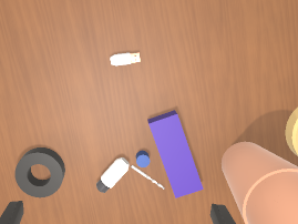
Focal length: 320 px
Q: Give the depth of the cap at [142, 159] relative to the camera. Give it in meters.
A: I'd estimate 0.429 meters.
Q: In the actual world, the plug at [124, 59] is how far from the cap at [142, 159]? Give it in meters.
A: It's about 0.134 meters.
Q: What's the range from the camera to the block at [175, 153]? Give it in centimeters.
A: Maybe 42.8 centimeters.
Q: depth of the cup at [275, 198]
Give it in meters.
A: Somewhere near 0.423 meters.
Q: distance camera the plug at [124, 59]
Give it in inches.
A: It's about 15.7 inches away.
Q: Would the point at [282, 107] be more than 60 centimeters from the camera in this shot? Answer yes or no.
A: No.
